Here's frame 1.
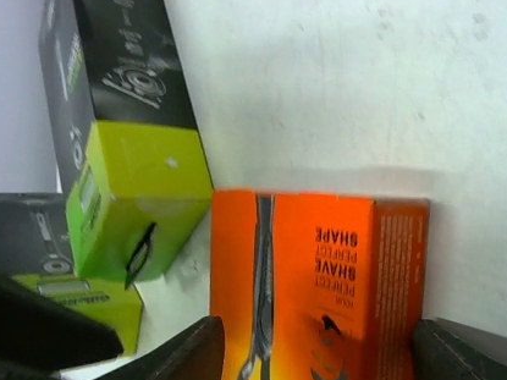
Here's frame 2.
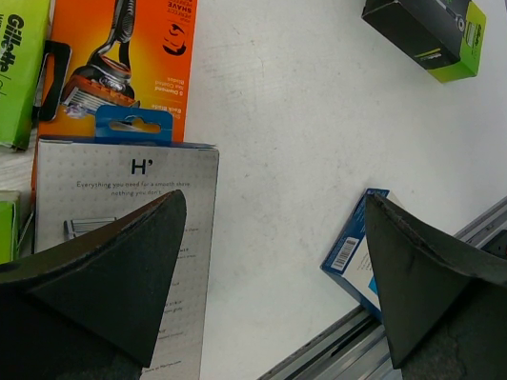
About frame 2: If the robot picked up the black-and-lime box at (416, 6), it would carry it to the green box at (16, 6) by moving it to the left in the frame.
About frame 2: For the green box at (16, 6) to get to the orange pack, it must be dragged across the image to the right.
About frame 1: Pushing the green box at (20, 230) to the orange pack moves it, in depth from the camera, closer
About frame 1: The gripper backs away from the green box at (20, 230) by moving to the right.
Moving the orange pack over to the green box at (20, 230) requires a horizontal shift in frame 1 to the left.
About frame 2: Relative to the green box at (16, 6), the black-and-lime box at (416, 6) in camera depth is farther.
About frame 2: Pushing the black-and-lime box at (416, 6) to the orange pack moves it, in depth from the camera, closer
